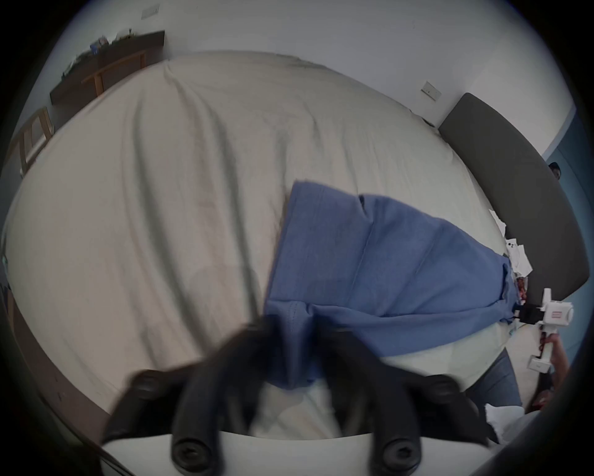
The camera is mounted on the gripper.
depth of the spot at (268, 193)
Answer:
I'd estimate 6.3 in.
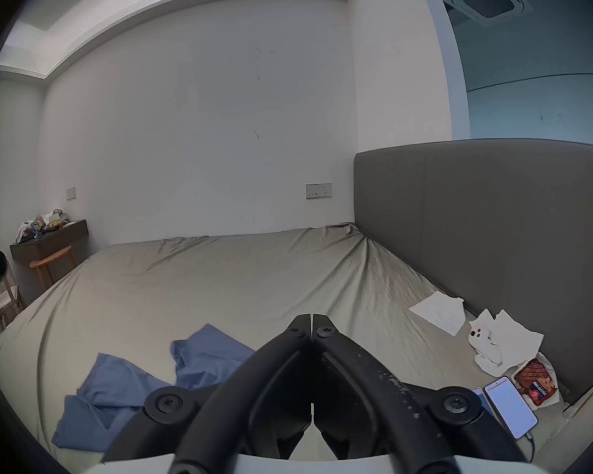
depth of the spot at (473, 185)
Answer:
I'd estimate 15.8 in.
